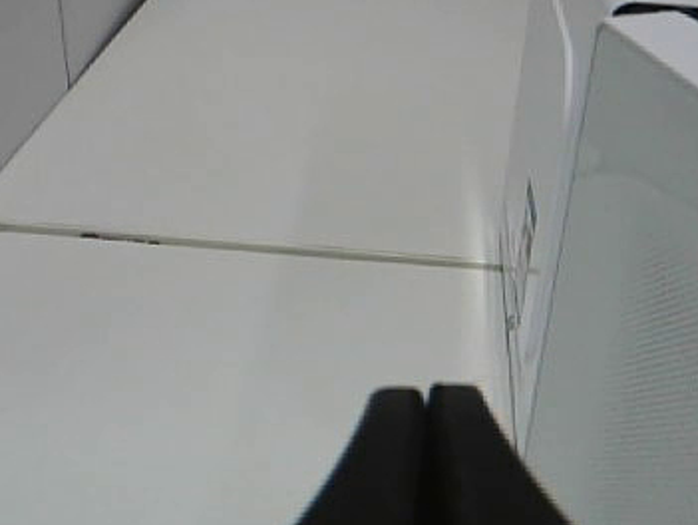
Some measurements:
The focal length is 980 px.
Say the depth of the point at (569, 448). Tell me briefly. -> From the lens, the point at (569, 448) is about 36.3 cm away.
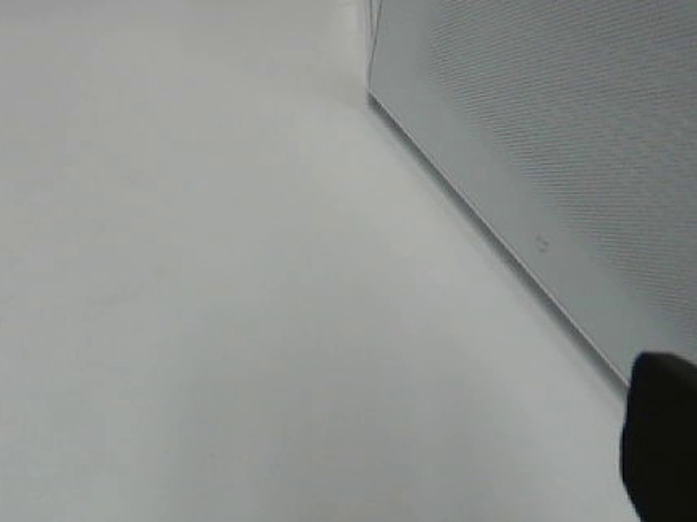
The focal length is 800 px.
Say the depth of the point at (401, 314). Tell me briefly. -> From the lens, the point at (401, 314) is about 43.3 cm away.
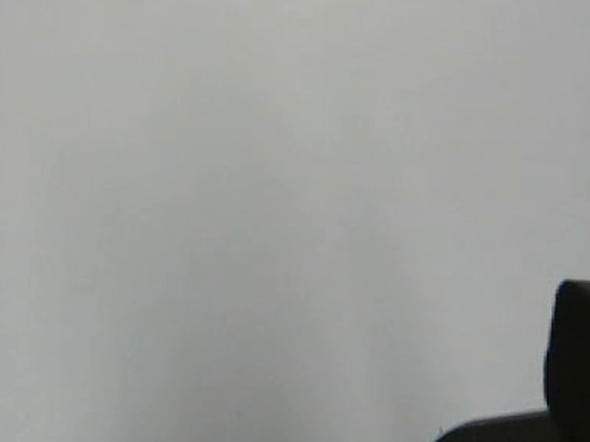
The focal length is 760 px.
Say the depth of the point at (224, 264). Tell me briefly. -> From the lens, the point at (224, 264) is about 35.3 cm away.
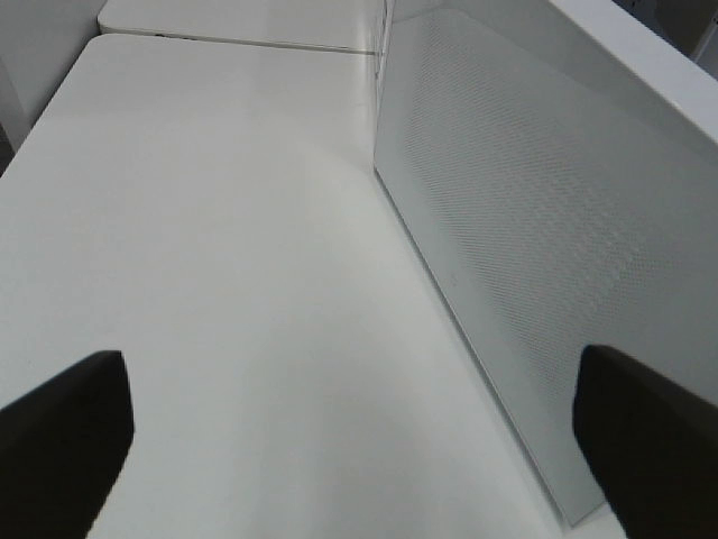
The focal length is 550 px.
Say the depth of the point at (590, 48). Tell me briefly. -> From the lens, the point at (590, 48) is about 23.5 cm away.
